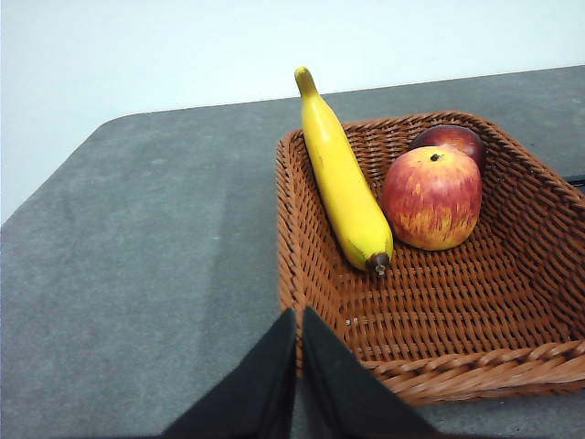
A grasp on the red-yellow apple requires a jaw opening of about 2.7 in.
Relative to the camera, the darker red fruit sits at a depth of 13.0 in.
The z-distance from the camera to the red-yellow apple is 11.0 in.
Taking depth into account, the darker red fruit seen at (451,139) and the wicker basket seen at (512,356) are 7.9 in apart.
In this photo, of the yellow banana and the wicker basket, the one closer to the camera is the wicker basket.
